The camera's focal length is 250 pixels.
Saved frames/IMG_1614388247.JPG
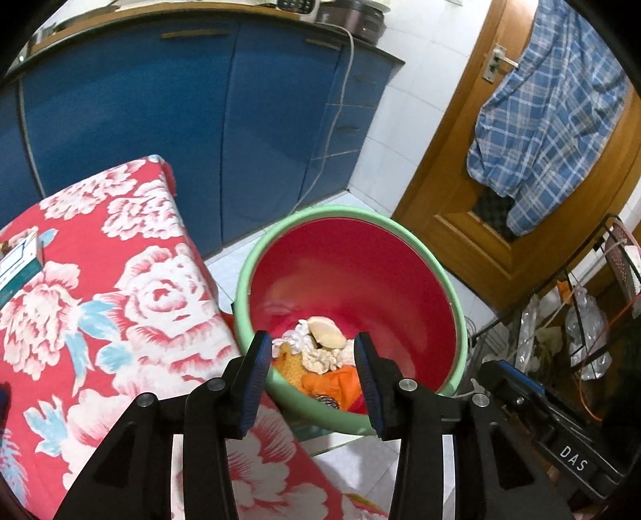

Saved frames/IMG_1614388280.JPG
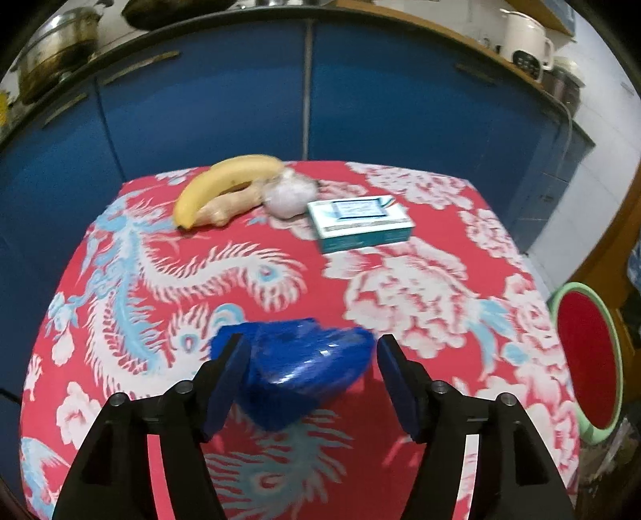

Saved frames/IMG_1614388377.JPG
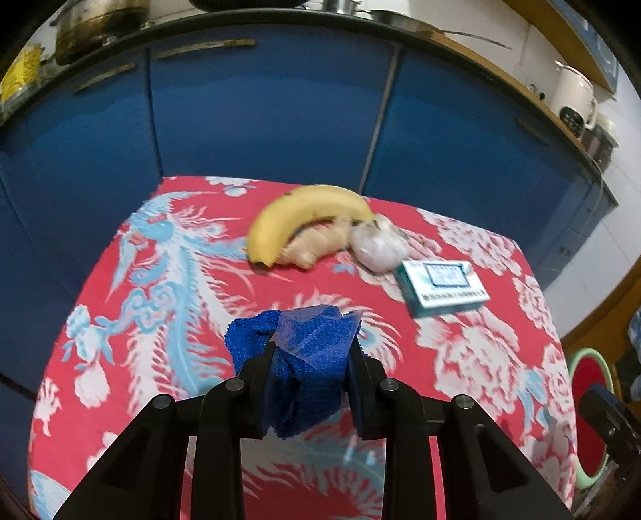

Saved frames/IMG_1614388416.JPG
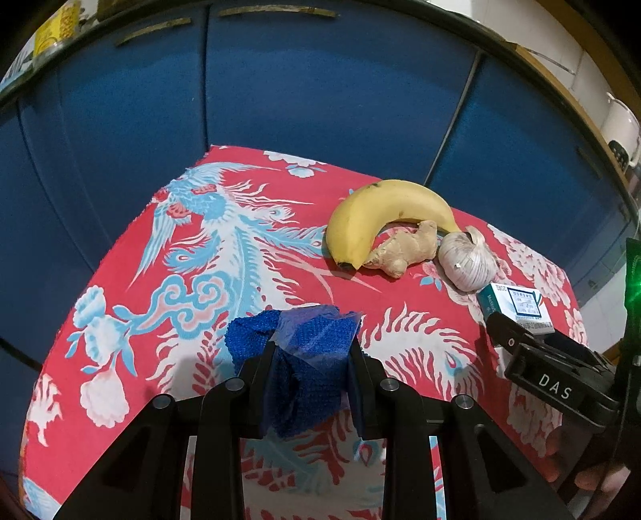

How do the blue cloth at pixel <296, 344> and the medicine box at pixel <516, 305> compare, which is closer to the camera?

blue cloth

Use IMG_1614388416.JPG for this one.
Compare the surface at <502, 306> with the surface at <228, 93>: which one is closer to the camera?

surface at <502, 306>

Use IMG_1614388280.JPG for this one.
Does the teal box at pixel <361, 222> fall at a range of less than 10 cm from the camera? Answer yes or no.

no

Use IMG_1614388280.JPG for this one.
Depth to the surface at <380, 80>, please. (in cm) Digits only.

33.8

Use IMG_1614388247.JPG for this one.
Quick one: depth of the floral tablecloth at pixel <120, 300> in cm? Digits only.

14.8

